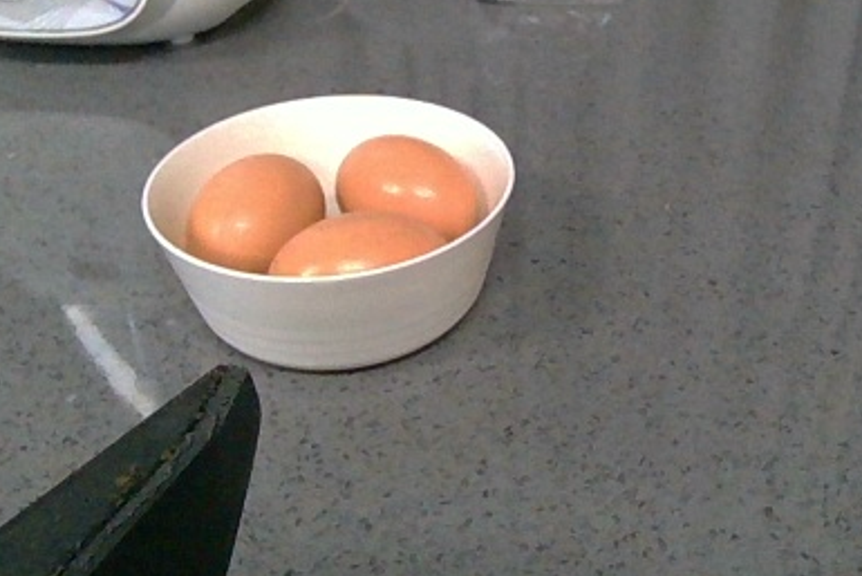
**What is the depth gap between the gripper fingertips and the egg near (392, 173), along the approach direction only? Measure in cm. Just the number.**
19.4

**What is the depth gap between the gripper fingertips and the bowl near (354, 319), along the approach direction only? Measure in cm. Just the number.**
12.9

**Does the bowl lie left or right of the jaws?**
left

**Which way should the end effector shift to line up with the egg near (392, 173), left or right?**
left

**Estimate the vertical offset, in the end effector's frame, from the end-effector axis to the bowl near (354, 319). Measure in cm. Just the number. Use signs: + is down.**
9.0

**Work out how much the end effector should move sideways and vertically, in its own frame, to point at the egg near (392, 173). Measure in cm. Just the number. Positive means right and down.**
[-5.6, 7.8]

